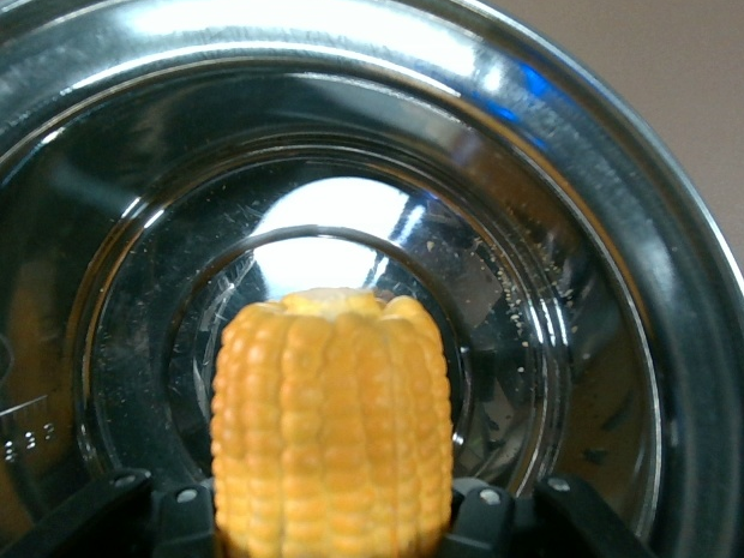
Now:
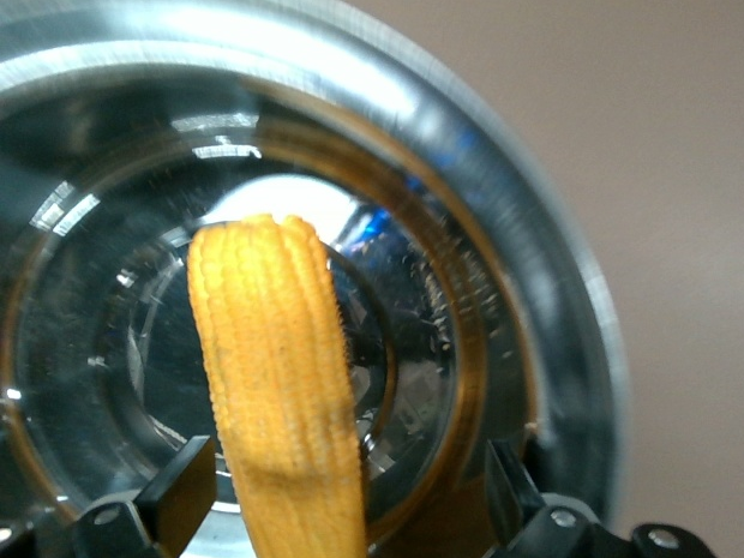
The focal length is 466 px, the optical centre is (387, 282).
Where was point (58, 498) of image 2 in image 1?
hidden
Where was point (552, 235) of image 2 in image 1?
[663, 196]
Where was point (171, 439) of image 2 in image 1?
hidden
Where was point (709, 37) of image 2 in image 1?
out of view
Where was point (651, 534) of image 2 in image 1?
on the gripper
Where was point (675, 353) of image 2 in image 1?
out of view
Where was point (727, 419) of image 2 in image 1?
out of view
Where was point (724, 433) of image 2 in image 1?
out of view
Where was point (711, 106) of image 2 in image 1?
out of view
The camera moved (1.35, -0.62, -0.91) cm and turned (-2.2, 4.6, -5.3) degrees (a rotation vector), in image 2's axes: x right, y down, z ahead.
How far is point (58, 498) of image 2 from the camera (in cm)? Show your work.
Same point in image 1: hidden, so can't triangulate
Depth ≈ 20.5 cm
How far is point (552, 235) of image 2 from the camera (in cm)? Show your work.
Same point in image 1: (663, 196)
Lens distortion: small
Corrected for the turn = (663, 196) rotated by (2.2, -4.6, 5.3) degrees = (623, 205)
Shift in x = 623 - 552 = 71 px
Pixels from centre = 623 - 387 = 236 px
Depth = (focal length · move right - pixels from centre · move ahead) / shift = (466 · 1.35 - 236 · (-0.91)) / 71 = (629.1 - (-214.76)) / 71 = 843.86 / 71 = 11.9 cm
